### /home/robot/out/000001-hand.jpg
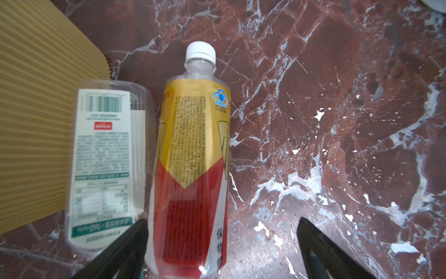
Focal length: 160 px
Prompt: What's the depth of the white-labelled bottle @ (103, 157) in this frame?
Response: 124 millimetres from the camera.

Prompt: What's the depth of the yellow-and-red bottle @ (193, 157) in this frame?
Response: It's 118 millimetres away.

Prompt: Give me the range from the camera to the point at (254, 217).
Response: Its depth is about 174 millimetres.

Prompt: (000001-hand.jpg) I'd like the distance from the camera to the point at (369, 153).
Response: Around 179 millimetres.

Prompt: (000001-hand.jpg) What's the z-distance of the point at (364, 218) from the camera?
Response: I'd estimate 171 millimetres.

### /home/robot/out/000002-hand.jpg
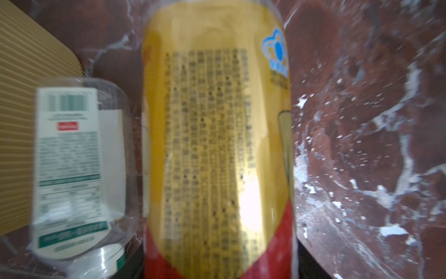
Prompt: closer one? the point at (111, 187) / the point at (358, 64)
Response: I'd say the point at (111, 187).

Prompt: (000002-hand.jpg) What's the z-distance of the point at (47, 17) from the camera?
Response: 195 millimetres.

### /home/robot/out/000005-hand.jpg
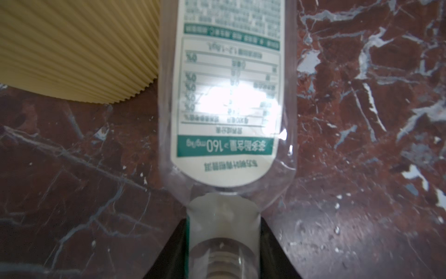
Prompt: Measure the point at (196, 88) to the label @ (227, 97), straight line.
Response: About 12 millimetres apart.

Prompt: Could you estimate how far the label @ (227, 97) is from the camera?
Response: It's roughly 62 millimetres from the lens.

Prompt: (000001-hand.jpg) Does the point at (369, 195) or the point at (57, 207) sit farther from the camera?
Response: It would be the point at (369, 195).

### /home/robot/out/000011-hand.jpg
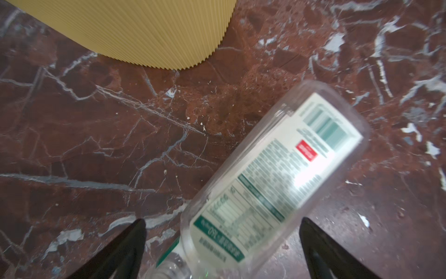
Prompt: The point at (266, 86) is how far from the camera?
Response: I'd estimate 158 millimetres.

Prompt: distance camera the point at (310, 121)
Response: Maybe 97 millimetres.

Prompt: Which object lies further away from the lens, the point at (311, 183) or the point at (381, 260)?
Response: It's the point at (381, 260).

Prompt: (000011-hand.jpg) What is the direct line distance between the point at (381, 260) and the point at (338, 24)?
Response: Close to 207 millimetres.

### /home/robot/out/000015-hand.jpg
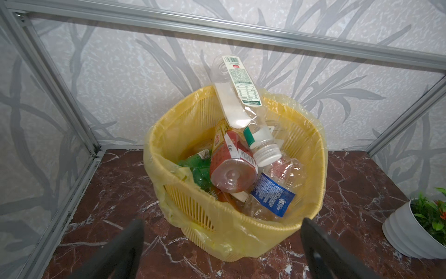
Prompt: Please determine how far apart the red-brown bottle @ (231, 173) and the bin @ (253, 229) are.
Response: The distance is about 92 millimetres.

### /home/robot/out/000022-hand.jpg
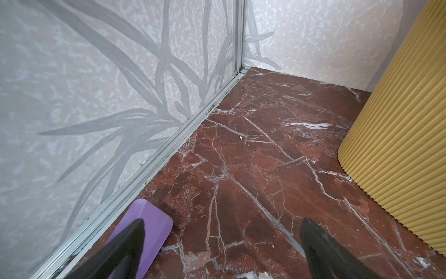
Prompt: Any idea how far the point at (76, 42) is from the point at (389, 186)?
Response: Estimated: 436 millimetres.

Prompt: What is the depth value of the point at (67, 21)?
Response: I'd estimate 186 millimetres.

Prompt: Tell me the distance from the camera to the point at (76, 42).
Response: Somewhere near 198 millimetres.

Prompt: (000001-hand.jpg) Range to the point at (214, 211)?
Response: I'd say 116 millimetres.

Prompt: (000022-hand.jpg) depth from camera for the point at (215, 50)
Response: 452 millimetres.

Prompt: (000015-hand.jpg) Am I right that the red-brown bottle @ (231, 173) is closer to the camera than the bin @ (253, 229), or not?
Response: Nope.

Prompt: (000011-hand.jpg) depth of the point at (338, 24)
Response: Roughly 155 millimetres.

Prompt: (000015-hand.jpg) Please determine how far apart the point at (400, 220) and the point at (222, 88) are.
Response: Close to 593 millimetres.

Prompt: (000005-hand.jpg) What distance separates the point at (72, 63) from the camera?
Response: 77 millimetres.

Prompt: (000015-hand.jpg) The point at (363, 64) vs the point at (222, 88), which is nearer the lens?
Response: The point at (222, 88), it seems.

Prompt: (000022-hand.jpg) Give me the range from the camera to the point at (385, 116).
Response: Its depth is about 169 millimetres.

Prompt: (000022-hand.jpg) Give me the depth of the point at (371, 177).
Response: 218 millimetres or so.

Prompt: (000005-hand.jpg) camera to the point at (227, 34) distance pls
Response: Approximately 60 millimetres.

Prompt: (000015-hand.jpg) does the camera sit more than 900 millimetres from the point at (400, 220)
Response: Nope.

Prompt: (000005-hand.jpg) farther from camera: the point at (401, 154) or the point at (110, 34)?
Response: The more distant is the point at (401, 154).

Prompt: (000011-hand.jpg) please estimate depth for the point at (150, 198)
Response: 164 millimetres.

